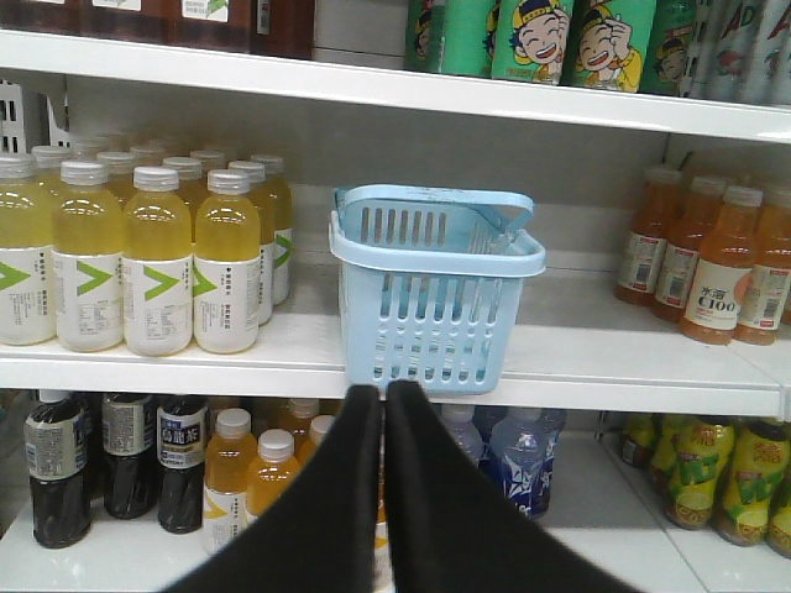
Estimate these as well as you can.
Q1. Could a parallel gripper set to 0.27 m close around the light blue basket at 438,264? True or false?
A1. true

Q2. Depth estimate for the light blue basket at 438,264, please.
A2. About 51.3 cm.

